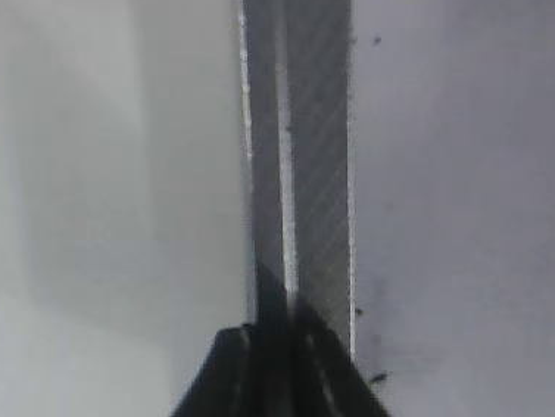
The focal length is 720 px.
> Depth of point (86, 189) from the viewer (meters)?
Around 0.122m.
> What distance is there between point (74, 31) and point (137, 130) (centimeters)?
Around 1.8cm.
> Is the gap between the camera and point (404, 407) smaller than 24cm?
Yes.
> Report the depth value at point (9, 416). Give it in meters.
Around 0.136m.
